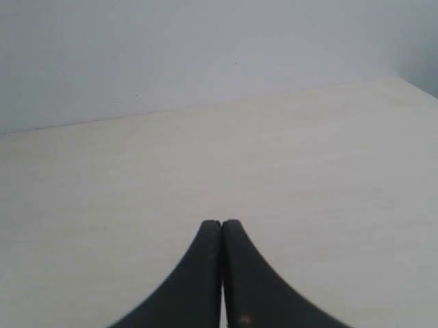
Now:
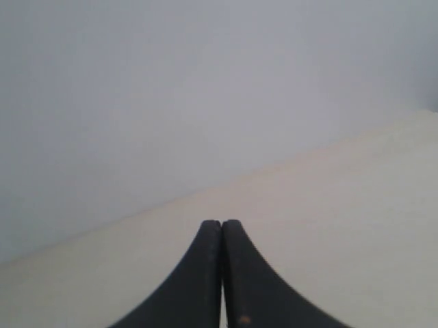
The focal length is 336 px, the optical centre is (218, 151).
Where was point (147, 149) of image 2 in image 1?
[106, 52]
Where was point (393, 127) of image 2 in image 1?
[359, 87]
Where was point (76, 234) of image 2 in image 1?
[13, 129]
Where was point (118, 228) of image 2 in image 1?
[62, 132]
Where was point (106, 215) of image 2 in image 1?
[49, 116]
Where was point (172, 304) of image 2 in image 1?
on the gripper
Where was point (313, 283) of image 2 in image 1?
[253, 214]
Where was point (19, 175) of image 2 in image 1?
out of view
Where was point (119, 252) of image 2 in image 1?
[59, 155]
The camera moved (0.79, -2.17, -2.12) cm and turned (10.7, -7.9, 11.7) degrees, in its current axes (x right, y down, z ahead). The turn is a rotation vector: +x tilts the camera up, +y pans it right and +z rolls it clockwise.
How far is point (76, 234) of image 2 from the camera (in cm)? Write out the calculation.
Same point in image 1: (13, 129)
Lens distortion: small
With the camera's turn undone = (13, 129) rotated by (-10.7, 7.9, -11.7) degrees = (75, 226)
Parallax in y = 226 − 234 = -8 px, too small to triangulate
Depth by eye ≈ 77.7 cm
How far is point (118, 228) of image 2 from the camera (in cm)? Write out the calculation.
Same point in image 1: (62, 132)
Lens distortion: small
With the camera's turn undone = (62, 132) rotated by (-10.7, 7.9, -11.7) degrees = (119, 220)
Parallax in y = 220 − 228 = -8 px, too small to triangulate
Depth by eye ≈ 74.7 cm
